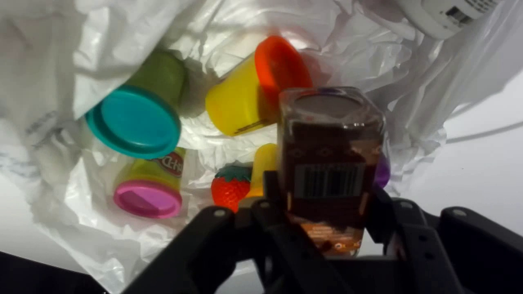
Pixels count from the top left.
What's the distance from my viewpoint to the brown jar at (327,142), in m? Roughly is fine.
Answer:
The brown jar at (327,142) appears at a camera distance of 0.12 m.
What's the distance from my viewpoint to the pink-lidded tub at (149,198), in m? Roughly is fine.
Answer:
The pink-lidded tub at (149,198) appears at a camera distance of 0.23 m.
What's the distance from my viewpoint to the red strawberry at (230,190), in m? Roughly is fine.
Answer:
The red strawberry at (230,190) appears at a camera distance of 0.25 m.
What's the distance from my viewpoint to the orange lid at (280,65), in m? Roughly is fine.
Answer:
The orange lid at (280,65) appears at a camera distance of 0.16 m.
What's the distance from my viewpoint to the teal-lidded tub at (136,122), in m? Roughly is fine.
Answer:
The teal-lidded tub at (136,122) appears at a camera distance of 0.17 m.
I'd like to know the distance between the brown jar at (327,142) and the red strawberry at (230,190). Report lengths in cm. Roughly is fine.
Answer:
A straight line from the brown jar at (327,142) to the red strawberry at (230,190) would be 14 cm long.
